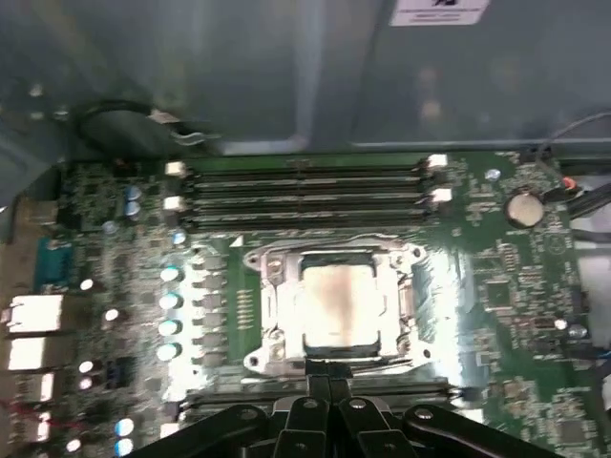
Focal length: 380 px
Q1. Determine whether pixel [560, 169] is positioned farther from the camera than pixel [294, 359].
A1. yes

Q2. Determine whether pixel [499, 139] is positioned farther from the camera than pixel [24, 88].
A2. yes

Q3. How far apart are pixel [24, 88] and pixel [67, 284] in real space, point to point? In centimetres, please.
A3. Around 10.6 cm.

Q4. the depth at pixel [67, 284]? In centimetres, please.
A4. Close to 21.0 cm.

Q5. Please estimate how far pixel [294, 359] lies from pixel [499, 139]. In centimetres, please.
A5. About 17.7 cm apart.

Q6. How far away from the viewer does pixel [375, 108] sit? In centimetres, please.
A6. It's about 18.8 cm away.

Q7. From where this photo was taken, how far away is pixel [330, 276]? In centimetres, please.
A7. Estimated at 20.9 cm.

